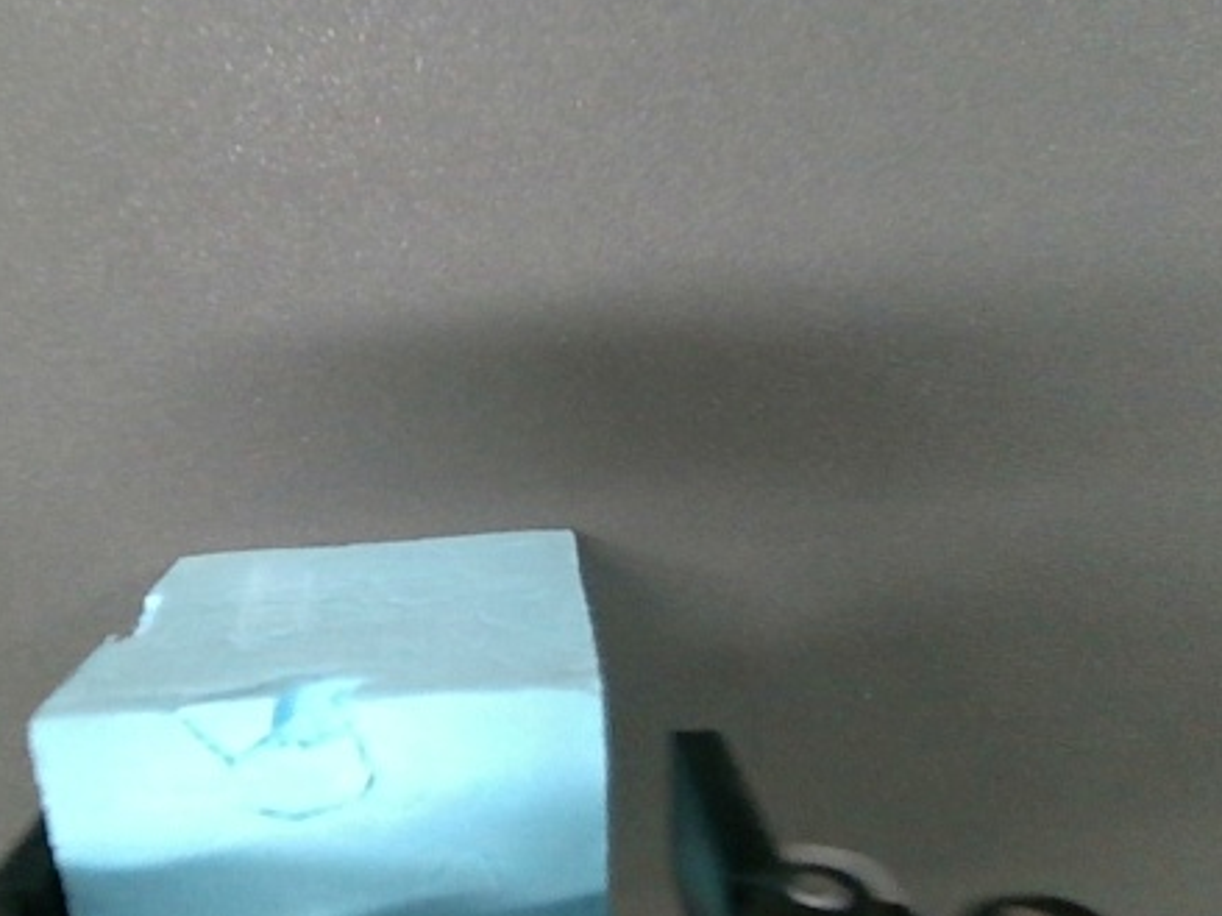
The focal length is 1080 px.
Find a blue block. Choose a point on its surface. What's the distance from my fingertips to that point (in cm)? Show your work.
Where the fingertips would meet: at (417, 820), depth ≈ 16.4 cm
Blue block: at (324, 789), depth ≈ 10.8 cm
Forward = object depth - fingertip depth = 10.8 - 16.4 = -5.6 cm
Right of the fingertips ≈ -0.6 cm
Down from the fingertips ≈ -2.4 cm
Distance = √(forward² + right² + down²) = √((-5.6)² + (-0.6)² + (-2.4)²) = 6.1 cm
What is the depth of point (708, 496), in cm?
16.4
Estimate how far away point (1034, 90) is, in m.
0.152
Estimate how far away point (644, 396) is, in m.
0.162
